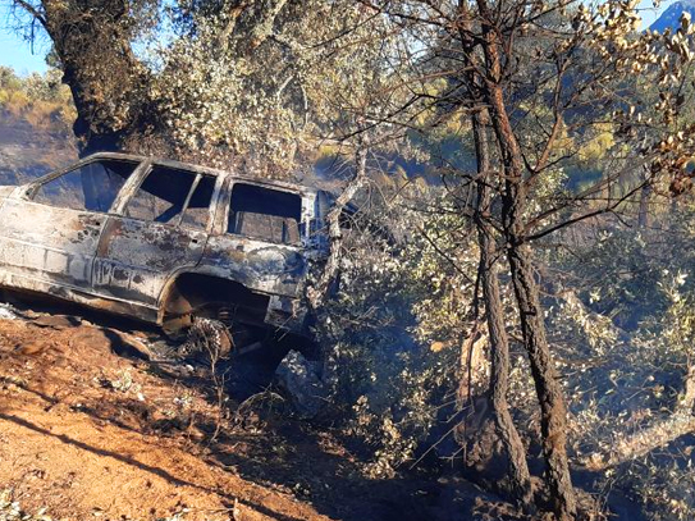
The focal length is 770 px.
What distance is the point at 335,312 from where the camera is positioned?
6.82 metres

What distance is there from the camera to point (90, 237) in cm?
757

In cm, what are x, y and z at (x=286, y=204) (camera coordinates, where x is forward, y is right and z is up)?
(774, -63, 57)

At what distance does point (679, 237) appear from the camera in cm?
791

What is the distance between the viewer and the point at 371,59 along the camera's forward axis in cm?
1011

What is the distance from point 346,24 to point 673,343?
19.9ft

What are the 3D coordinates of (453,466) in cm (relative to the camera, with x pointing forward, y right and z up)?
(553, 73, -144)

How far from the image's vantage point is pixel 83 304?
7689 millimetres

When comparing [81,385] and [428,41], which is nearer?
[428,41]

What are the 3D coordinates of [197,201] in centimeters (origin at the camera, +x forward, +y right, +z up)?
(787, -155, 61)

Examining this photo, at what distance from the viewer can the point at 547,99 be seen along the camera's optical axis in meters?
4.83

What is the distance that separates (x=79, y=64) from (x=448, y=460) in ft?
24.1

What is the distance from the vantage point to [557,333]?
6175mm

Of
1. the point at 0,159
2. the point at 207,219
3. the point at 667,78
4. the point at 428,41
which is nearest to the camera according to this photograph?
the point at 667,78

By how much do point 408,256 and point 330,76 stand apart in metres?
4.00

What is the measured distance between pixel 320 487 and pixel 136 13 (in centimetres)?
714

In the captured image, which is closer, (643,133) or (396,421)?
(643,133)

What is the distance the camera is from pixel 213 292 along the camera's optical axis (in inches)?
296

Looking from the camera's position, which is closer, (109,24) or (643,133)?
(643,133)

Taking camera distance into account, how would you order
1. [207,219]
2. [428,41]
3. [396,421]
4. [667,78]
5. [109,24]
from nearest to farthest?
1. [667,78]
2. [428,41]
3. [396,421]
4. [207,219]
5. [109,24]

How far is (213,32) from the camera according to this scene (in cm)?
1008

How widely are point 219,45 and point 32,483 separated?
6.91 metres

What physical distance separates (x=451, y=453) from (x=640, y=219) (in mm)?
5838
